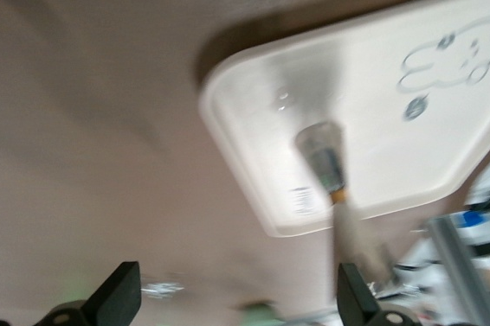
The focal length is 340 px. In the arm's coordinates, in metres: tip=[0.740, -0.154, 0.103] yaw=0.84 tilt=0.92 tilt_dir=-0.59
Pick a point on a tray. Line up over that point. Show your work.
Tray: at (257, 118)
Going straight down, the gripper lands at: (213, 130)
Error right in the picture ≈ 0.029 m
Error up in the picture ≈ 0.001 m
Picture right, in the arm's axes = (cos(yaw), sin(yaw)) = (cos(0.84), sin(0.84)) = (0.667, 0.745)
Picture up, in the arm's axes = (-sin(yaw), cos(yaw)) = (-0.745, 0.667)
Move = error right · picture right + error up · picture up = 0.029 · (0.667, 0.745) + 0.001 · (-0.745, 0.667) = (0.019, 0.022) m
New position = tip + move = (0.740, -0.154) + (0.019, 0.022) = (0.759, -0.132) m
Length of the move = √(0.019² + 0.022²) = 0.029 m
Already lined up (within 0.02 m)? 0.029 ≥ 0.02, so no
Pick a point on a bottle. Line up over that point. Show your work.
Bottle: at (324, 152)
Going straight down, the gripper lands at: (213, 130)
Error right in the picture ≈ 0.076 m
Error up in the picture ≈ -0.037 m
Picture right, in the arm's axes = (cos(yaw), sin(yaw)) = (cos(0.84), sin(0.84)) = (0.667, 0.745)
Picture up, in the arm's axes = (-sin(yaw), cos(yaw)) = (-0.745, 0.667)
Move = error right · picture right + error up · picture up = 0.076 · (0.667, 0.745) + (-0.037) · (-0.745, 0.667) = (0.078, 0.032) m
New position = tip + move = (0.740, -0.154) + (0.078, 0.032) = (0.818, -0.122) m
Length of the move = √(0.078² + 0.032²) = 0.084 m
Already lined up (within 0.02 m)? 0.084 ≥ 0.02, so no
